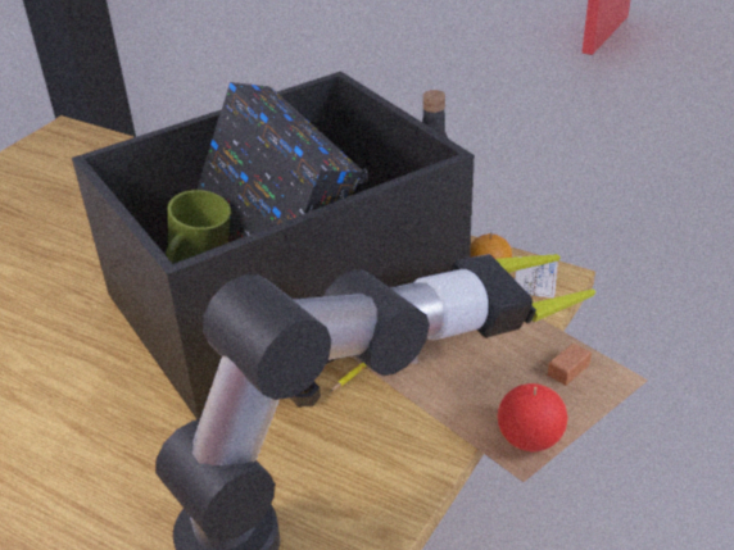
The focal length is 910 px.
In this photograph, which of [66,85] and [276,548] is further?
[66,85]

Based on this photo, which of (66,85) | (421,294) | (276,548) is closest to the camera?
(276,548)

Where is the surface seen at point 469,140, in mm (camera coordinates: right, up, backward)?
(312, 413, -2810)

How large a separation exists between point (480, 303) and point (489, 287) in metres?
0.028

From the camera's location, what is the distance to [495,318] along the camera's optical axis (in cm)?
100.0

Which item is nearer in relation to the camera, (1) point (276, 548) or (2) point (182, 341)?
(1) point (276, 548)

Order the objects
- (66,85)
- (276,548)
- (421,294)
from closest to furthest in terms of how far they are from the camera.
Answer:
(276,548), (421,294), (66,85)

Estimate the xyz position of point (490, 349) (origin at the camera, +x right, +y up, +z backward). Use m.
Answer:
(0.155, -0.094, -1.144)

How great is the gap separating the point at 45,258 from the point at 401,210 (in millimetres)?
586

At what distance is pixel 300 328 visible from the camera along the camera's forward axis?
30.31 inches

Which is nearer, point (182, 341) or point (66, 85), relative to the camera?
point (182, 341)

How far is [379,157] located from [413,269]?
210 mm

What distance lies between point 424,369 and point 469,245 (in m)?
0.174

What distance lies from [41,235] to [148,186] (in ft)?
0.956

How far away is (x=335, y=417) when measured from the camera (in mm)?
1060

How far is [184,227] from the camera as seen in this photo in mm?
1088

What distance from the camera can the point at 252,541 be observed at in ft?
2.890

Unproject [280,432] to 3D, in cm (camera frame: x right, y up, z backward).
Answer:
(-10.0, -18.3, -104.3)

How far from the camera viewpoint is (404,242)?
3.615ft

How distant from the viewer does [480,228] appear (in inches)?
95.62

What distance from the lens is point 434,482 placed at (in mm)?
978

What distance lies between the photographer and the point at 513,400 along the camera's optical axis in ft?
3.224

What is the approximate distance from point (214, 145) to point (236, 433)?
1.611 ft
